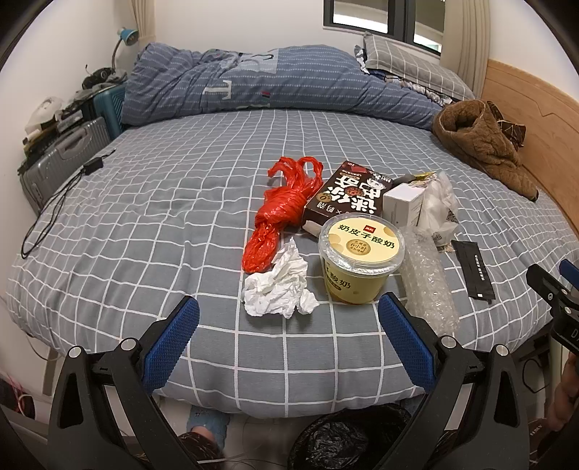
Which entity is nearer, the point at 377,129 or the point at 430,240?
the point at 430,240

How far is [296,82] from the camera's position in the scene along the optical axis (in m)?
0.715

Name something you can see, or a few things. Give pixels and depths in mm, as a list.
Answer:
- brown box (346, 196): 293 mm
- grey checked bed (145, 223): 302 mm
- crumpled white tissue (278, 284): 215 mm
- red plastic bag (283, 205): 277 mm
- yellow yogurt cup (360, 261): 182 mm
- white box (403, 203): 254 mm

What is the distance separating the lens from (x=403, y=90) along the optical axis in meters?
0.723

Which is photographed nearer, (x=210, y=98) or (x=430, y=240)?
(x=430, y=240)

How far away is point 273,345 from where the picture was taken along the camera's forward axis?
198mm

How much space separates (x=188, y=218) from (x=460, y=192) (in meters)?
0.572

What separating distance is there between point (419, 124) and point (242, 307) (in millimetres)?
1027

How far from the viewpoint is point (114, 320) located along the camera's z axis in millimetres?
194

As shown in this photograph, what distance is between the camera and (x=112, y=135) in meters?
0.719

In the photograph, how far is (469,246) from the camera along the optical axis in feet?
0.921

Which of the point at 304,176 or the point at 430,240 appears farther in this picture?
the point at 304,176

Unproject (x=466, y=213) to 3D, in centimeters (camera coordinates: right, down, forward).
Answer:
(37.3, -5.0, 35.3)

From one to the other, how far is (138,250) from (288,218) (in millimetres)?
217

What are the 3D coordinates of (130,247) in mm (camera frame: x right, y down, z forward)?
(-230, 14, 266)

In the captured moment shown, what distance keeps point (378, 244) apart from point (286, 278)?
96mm

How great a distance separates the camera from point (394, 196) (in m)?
0.264

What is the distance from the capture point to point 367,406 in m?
0.180
